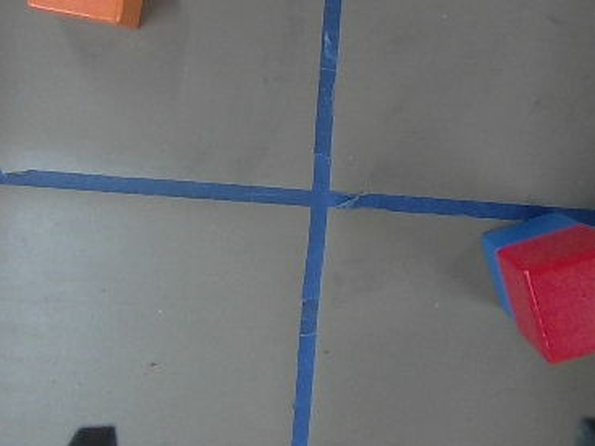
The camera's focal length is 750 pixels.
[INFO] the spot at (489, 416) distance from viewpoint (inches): 19
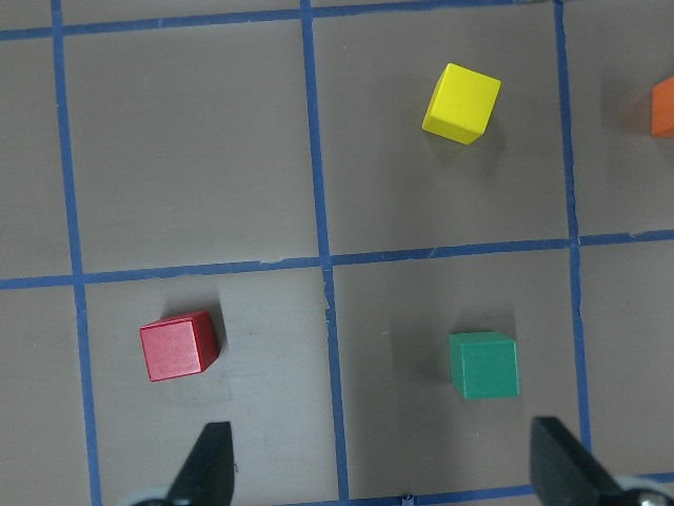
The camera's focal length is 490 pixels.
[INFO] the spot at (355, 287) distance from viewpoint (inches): 19
